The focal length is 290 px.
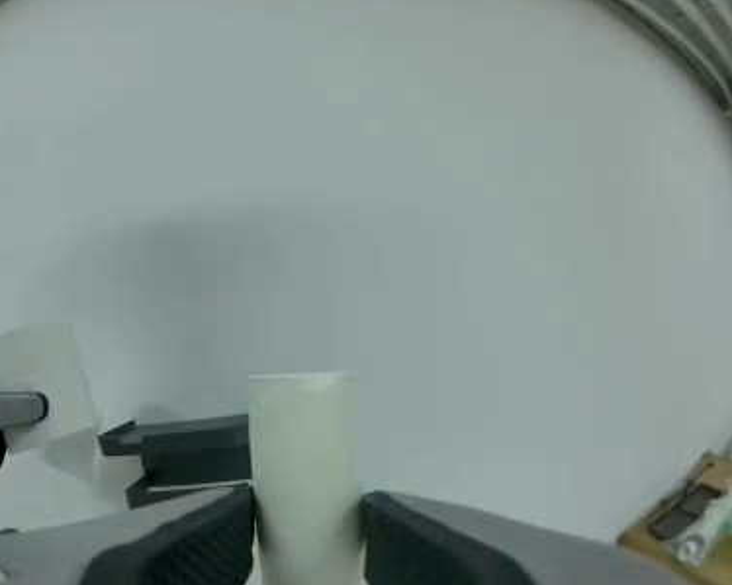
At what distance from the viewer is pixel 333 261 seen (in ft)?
1.27

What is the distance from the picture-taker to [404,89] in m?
0.49

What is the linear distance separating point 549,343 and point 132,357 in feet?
2.04

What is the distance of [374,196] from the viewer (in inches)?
16.66

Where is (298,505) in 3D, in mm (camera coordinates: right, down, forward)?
(-21, 74, 85)

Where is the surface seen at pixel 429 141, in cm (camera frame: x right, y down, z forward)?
(10.6, -24.1, 47.2)

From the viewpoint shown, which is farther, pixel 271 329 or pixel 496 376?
pixel 496 376

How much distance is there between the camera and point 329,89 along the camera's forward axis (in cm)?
44.8

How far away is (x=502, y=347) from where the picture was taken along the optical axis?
43.7 centimetres

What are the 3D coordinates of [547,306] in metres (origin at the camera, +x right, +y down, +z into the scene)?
(0.300, 0.014, 0.475)

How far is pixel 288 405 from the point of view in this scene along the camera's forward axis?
0.09 metres

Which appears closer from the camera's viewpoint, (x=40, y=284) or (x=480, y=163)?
(x=40, y=284)

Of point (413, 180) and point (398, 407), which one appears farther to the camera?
point (413, 180)

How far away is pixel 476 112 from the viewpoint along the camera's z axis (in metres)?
0.52

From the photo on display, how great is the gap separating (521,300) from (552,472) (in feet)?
0.98

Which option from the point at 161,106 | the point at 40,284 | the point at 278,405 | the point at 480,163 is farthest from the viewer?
the point at 480,163

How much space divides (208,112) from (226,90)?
0.05 metres

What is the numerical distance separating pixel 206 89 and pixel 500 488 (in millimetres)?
778

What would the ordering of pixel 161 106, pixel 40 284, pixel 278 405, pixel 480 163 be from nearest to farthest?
pixel 278 405 → pixel 40 284 → pixel 161 106 → pixel 480 163

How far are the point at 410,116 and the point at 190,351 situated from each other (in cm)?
48.8

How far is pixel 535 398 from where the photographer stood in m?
0.44

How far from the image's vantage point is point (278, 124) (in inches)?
16.16

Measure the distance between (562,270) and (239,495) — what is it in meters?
0.58
